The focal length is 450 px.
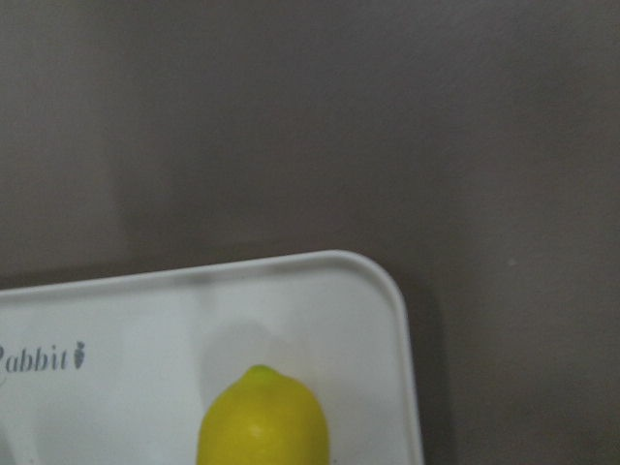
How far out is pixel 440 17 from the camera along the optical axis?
0.215 metres

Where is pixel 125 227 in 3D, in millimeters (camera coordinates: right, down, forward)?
(-110, -2, 265)

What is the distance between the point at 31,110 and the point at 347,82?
0.193 metres

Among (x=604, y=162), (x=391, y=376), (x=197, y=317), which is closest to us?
(x=604, y=162)

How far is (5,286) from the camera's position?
287 mm

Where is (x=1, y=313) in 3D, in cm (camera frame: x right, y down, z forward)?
(-19.9, 5.3, 28.7)

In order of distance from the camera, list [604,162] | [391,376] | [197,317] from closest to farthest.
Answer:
[604,162] < [391,376] < [197,317]

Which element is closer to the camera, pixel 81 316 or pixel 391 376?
pixel 391 376

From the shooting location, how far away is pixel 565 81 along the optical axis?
8.08 inches

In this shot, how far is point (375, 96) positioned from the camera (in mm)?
226

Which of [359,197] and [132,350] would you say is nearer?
[359,197]

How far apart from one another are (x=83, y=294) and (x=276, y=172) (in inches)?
5.57

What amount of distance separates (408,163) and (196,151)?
11.7 cm

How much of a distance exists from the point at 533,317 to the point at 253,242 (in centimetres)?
14.8

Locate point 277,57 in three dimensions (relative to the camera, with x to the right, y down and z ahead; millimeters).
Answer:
(-18, -91, 235)

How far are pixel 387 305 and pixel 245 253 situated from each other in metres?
0.082

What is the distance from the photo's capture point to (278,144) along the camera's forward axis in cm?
24.0

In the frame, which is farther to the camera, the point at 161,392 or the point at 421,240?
the point at 161,392

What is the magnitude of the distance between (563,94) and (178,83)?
0.196 meters

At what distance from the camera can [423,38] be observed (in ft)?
0.713

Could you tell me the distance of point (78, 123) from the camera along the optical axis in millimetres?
266

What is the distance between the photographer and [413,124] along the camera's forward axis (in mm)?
223

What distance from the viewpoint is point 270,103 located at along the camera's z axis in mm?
239
